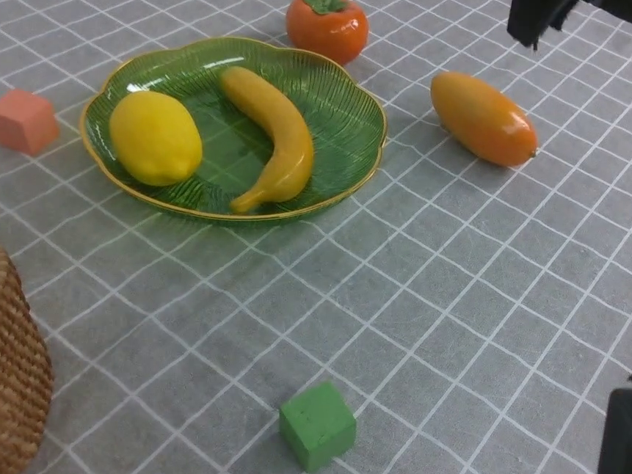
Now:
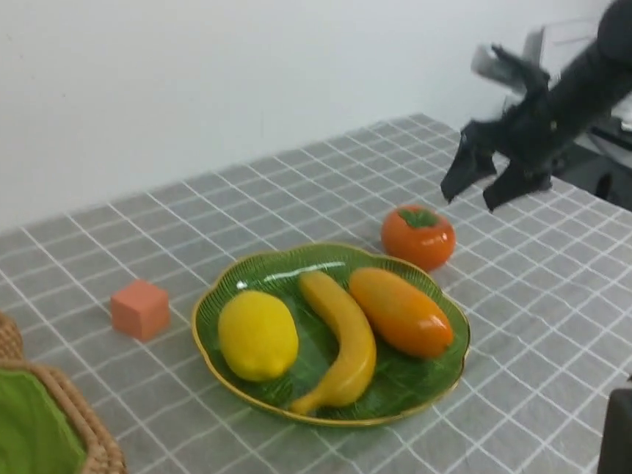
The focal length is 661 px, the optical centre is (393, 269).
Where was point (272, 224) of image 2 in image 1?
[164, 23]
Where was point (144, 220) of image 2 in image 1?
[17, 28]
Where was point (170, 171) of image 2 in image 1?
out of view
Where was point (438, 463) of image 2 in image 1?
[360, 250]
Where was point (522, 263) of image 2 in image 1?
[442, 50]
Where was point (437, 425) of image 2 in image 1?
[357, 216]
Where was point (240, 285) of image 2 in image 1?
[131, 87]
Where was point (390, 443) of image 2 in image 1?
[311, 236]
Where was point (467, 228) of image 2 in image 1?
[383, 16]
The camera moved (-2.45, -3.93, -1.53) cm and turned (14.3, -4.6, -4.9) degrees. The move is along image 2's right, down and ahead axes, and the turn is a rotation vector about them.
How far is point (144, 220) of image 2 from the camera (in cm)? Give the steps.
In image 1: (17, 28)
Lens distortion: small
With the camera's turn undone = (17, 28) rotated by (-14.3, 4.6, 4.9) degrees = (117, 183)
Parallax in y = 183 - 220 = -37 px
Pixels from centre = 183 - 269 = -86 px
Depth = (focal length * move down - pixels from centre * move ahead) / parallax = (661 * (-3.93) - (-86) * (-1.53)) / (-37) = (-2597.73 - 131.58) / (-37) = -2729.31 / (-37) = 73.8 cm
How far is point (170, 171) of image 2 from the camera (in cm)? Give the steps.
In image 1: out of view, so can't triangulate
Depth: about 81.9 cm
